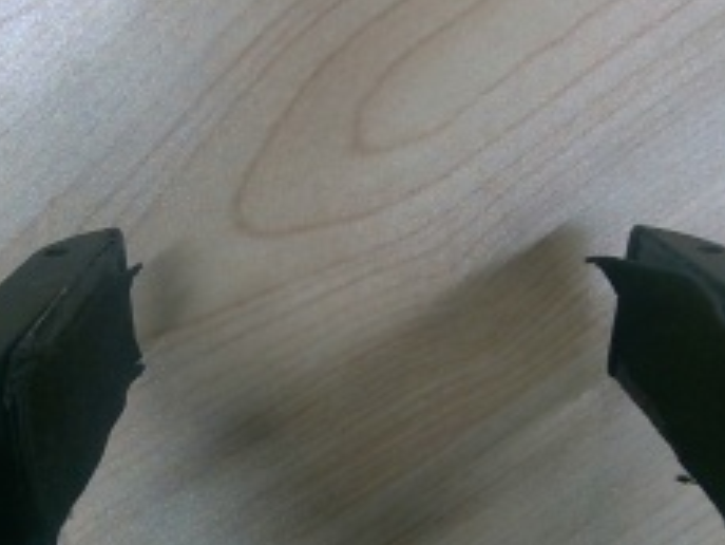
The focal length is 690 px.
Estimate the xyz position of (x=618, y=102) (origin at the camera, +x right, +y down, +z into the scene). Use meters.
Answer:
(0.041, -0.027, 0.113)

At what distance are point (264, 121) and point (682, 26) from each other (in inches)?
2.70

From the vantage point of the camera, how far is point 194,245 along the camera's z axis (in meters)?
0.110

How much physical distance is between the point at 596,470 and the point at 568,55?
0.069 meters

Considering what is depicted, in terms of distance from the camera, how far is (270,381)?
4.42 inches

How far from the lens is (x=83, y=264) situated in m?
0.085

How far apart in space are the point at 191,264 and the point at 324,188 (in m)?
0.025

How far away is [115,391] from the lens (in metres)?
0.092

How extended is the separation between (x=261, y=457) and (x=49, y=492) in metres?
0.045

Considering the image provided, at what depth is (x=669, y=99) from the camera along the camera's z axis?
114 millimetres

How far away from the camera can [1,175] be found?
0.107 m

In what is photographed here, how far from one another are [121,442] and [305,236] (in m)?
0.046

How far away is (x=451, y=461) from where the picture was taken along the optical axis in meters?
0.115

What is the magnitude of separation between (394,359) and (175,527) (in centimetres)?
4.6

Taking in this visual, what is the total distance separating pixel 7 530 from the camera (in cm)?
6.9

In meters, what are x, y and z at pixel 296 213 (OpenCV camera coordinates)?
(-0.011, -0.009, 0.111)

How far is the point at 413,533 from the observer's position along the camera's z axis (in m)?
0.116

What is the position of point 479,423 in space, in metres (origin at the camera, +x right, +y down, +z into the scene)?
(0.019, 0.025, 0.115)
